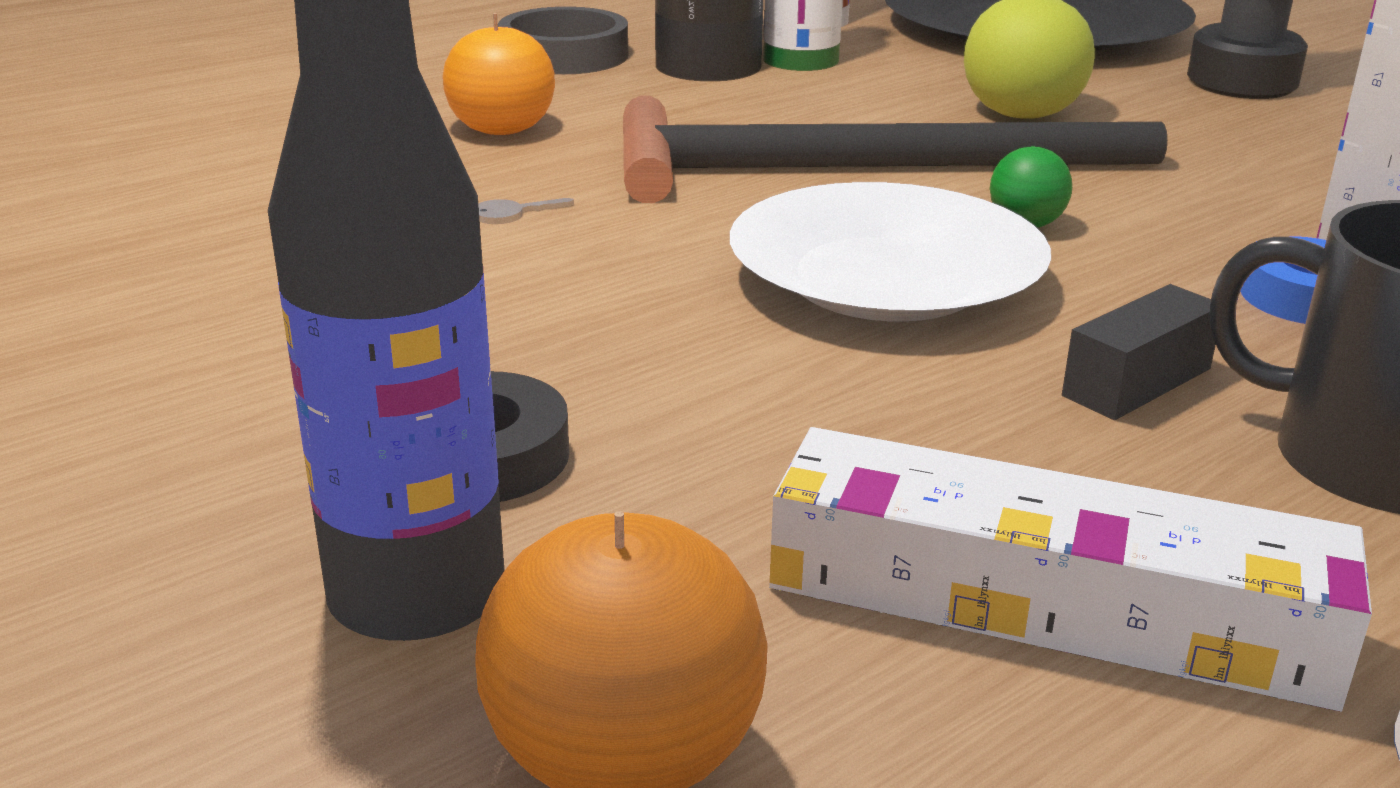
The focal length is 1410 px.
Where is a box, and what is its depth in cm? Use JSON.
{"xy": [1076, 565], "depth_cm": 43.3}
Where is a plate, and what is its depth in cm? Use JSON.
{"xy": [890, 249], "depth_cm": 71.8}
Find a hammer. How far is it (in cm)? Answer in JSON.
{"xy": [863, 145], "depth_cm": 81.5}
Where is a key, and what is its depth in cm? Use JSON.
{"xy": [514, 209], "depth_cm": 76.0}
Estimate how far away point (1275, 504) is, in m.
0.526
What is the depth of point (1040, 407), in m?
0.587
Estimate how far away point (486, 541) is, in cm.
45.4
